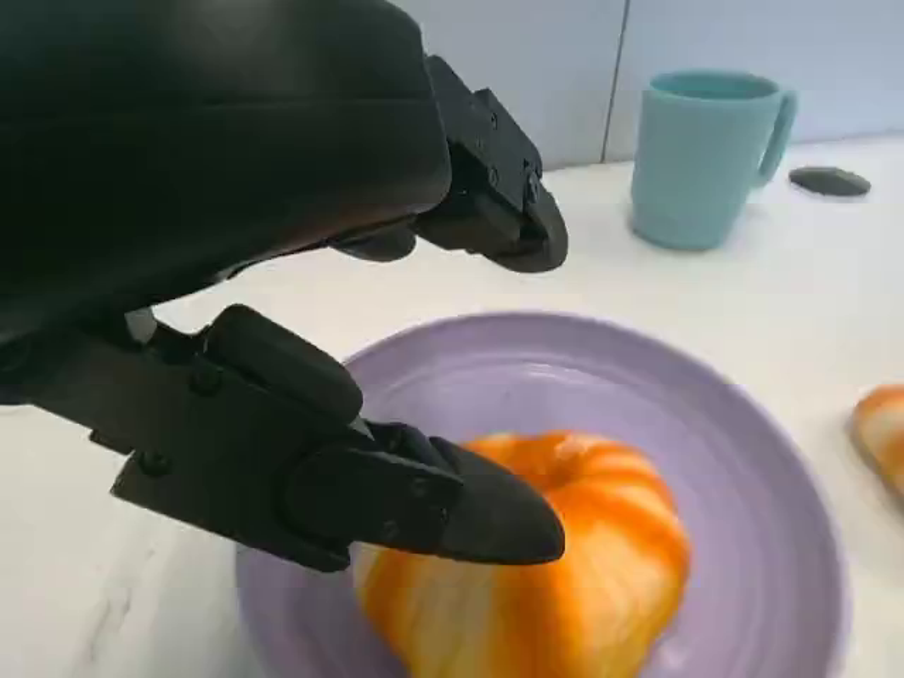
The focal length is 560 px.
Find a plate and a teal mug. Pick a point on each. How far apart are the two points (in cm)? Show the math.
Plate: at (764, 610), depth ≈ 17.7 cm
Teal mug: at (714, 126), depth ≈ 30.1 cm
Gap across the image ≈ 20.9 cm
Depth gap = 30.1 − 17.7 = 12.4 cm
Straight-line distance = √(gap across the image² + depth gap²) = √(20.9² + 12.4²) = 24.3 cm
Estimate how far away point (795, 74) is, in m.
0.444
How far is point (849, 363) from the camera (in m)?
0.278
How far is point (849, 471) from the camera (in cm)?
22.9
